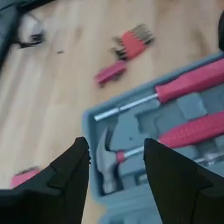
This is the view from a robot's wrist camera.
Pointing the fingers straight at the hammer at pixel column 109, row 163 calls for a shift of 0.001 meters to the left and 0.073 meters down.
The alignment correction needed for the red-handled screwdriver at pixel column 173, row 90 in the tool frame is 0.071 meters to the right and 0.003 meters up.
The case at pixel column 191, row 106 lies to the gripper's right.
